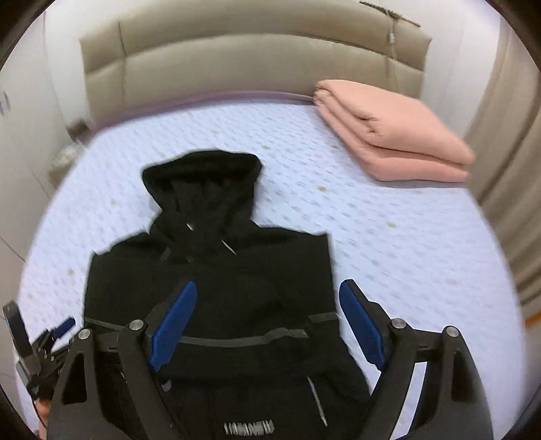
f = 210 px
Let me know the depth of the folded pink blanket at pixel (389,135). (in cm) Digits only. 49.1
closer one? the spot at (360,250) / the spot at (316,49) spot at (360,250)
what is distance of the spot at (124,114) to the camera
(in cm) Digits only. 75.2
Which is closer to where the photo was taken from, the spot at (209,53) or the spot at (199,234)? spot at (199,234)
Report the depth value at the spot at (391,277). (in cm) Digits only. 38.7
